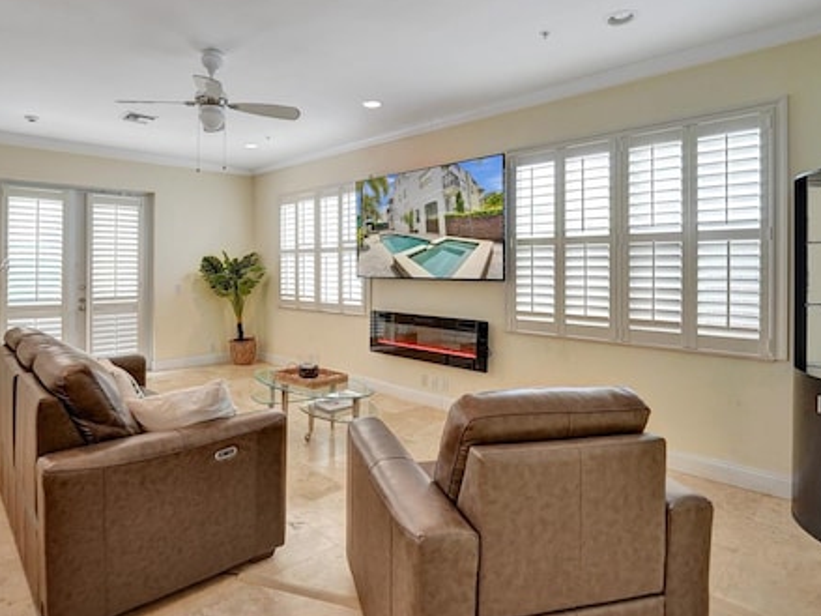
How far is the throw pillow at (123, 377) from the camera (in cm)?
260.9
